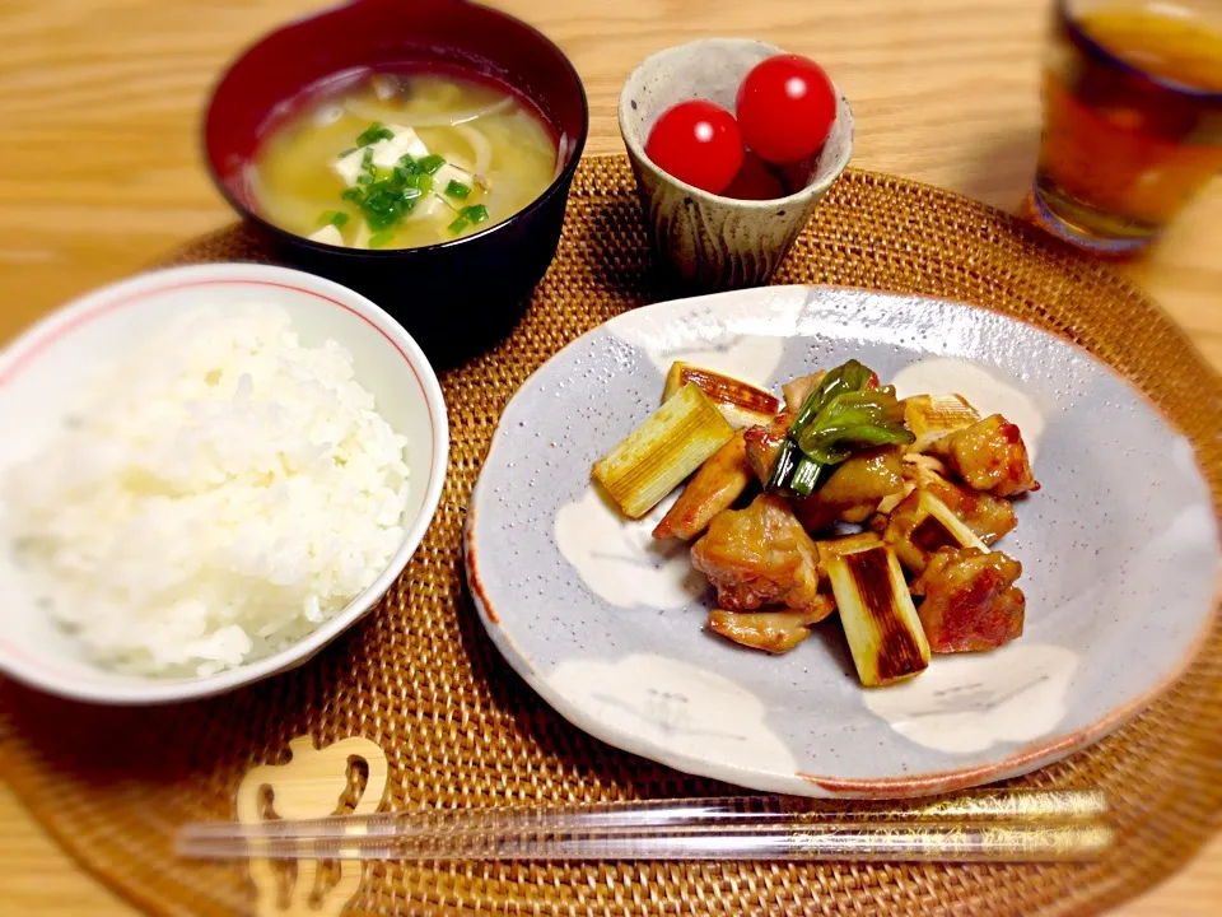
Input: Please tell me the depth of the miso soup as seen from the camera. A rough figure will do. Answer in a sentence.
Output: It's about 13 inches away.
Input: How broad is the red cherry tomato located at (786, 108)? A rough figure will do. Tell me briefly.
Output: roughly 1 inch
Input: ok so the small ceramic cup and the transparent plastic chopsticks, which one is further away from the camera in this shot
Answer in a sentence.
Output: That would be the small ceramic cup.
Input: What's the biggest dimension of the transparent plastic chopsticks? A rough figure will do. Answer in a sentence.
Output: It measures roughly 8 inches.
